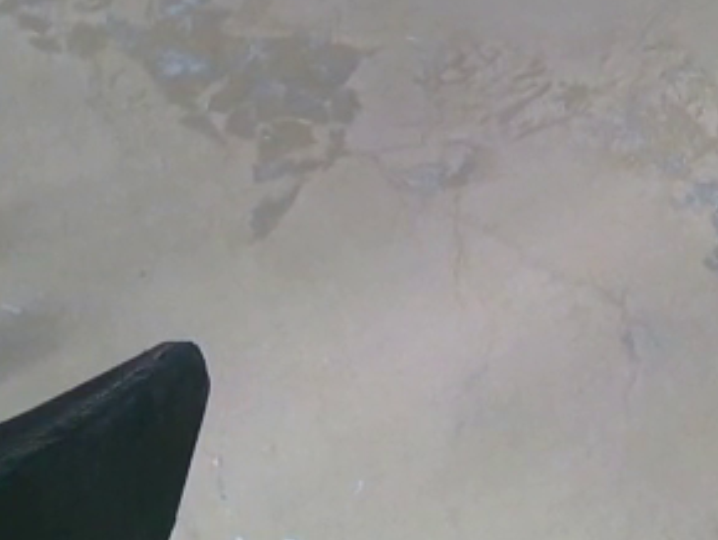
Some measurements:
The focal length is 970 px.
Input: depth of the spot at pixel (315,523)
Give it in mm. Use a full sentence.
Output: In this image, the depth of the spot at pixel (315,523) is roughly 433 millimetres.
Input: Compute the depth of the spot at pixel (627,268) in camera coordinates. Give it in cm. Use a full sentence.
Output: The spot at pixel (627,268) sits 49.0 centimetres from the camera.
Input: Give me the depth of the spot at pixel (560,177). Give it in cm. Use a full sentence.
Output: The spot at pixel (560,177) lies at roughly 50.2 centimetres from the camera.
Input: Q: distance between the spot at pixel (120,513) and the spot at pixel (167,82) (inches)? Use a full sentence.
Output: The segment joining the spot at pixel (120,513) and the spot at pixel (167,82) has a length of 15.2 inches.
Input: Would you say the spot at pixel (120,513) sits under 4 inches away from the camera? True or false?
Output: False
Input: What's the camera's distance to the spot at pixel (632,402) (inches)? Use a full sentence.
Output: In this image, the depth of the spot at pixel (632,402) is roughly 18.4 inches.
